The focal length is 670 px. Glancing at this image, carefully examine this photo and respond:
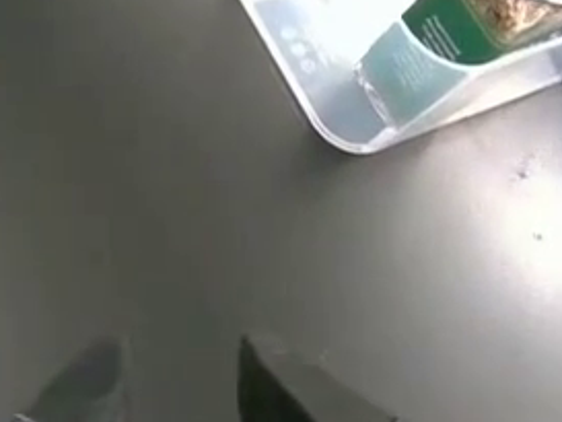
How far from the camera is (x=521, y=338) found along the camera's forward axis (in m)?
0.335

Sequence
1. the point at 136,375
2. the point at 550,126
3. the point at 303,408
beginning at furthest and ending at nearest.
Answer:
the point at 550,126 > the point at 136,375 > the point at 303,408

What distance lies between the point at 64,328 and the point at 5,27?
0.141 m

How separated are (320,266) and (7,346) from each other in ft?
0.459

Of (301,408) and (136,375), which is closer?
(301,408)

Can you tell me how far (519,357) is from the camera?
33.0cm

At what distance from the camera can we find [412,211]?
1.116ft

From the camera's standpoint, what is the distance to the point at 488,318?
13.10 inches

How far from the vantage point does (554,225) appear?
0.374 meters

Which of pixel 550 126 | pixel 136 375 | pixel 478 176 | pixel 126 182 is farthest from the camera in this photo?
pixel 550 126

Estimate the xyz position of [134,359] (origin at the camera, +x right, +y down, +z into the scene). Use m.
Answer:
(-0.057, 0.058, 0.254)

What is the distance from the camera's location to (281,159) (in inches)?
12.63

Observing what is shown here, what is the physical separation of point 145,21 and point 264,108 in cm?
7.1

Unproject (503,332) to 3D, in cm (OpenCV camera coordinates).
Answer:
(9.9, 5.6, 33.3)

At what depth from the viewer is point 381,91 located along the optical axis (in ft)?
0.974

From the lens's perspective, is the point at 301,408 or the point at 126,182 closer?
the point at 301,408

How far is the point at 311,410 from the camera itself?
0.078 meters

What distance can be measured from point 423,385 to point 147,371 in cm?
12.2

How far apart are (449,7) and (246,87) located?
93mm

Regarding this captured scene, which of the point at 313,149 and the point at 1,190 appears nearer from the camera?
the point at 1,190

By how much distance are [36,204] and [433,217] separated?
18.8 cm

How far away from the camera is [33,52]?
290 mm

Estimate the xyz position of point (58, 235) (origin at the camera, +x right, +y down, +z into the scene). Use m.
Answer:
(-0.089, 0.010, 0.261)
